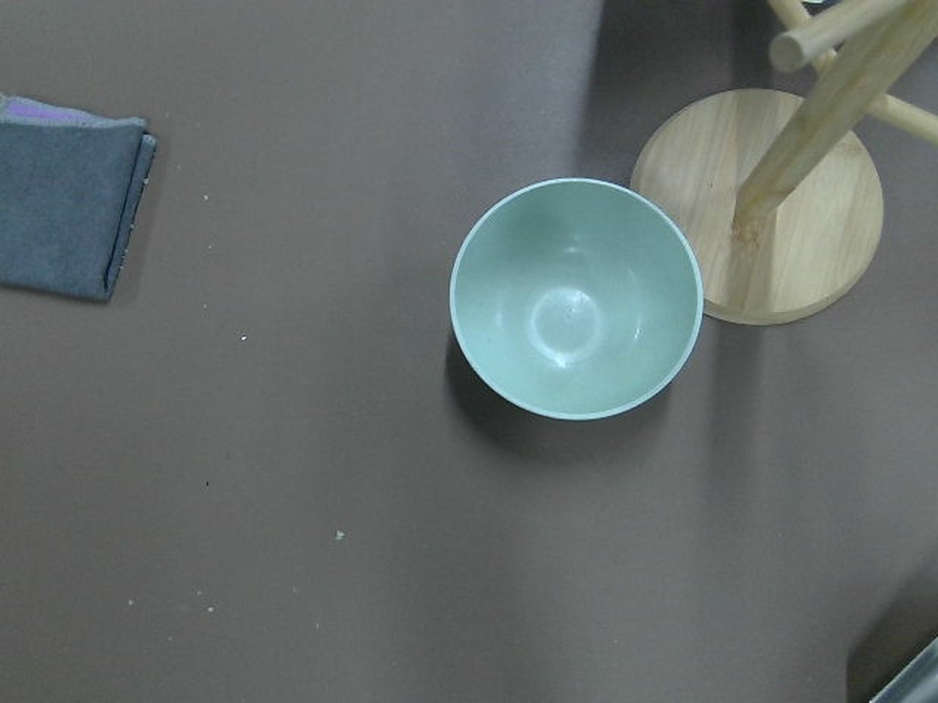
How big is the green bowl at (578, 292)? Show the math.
Actual size ≈ 13.3 cm
Edge pixels: (488, 211), (662, 385)
Size in pixels = sqrt((662 - 488)^2 + (385 - 211)^2) = 246 px
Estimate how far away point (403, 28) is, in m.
0.464
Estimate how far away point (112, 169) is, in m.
0.451
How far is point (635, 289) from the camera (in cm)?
39.7
